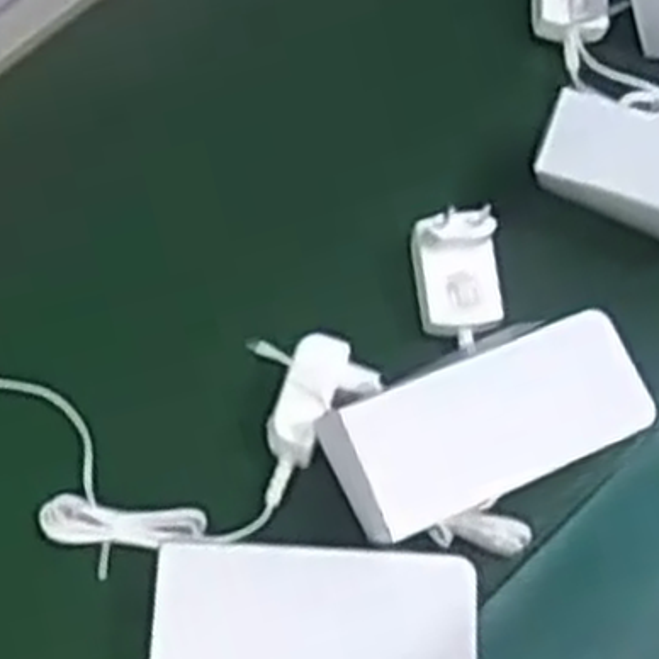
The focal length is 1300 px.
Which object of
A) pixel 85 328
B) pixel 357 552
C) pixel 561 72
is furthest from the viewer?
pixel 85 328

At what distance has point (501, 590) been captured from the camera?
2.036 ft

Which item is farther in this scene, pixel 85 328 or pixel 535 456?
pixel 85 328

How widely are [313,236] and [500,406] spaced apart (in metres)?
0.244

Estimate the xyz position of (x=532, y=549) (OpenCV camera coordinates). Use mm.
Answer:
(98, 106, 624)

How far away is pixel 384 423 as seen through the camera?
0.624m

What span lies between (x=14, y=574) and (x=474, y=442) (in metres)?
0.323

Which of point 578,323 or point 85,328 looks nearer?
point 578,323

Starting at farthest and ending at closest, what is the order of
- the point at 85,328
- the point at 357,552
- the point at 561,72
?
the point at 85,328 > the point at 561,72 > the point at 357,552

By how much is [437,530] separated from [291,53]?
35.1 centimetres

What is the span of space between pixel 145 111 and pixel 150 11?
0.063 m

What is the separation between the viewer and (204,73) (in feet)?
2.767

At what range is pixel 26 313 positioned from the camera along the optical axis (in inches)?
32.70

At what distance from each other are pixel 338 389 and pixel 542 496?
0.366 feet

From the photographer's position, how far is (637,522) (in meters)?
0.627

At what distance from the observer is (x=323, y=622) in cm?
58.5

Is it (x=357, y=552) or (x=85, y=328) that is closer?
(x=357, y=552)

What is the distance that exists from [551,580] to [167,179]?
375 mm

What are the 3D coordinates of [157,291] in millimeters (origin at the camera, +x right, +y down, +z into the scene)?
(-111, -24, 842)

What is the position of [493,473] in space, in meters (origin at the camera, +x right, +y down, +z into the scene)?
(0.080, 0.070, 0.629)

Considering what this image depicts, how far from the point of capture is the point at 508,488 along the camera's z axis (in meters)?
0.627

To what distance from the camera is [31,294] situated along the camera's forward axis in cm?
83.3

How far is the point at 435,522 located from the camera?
62.2cm
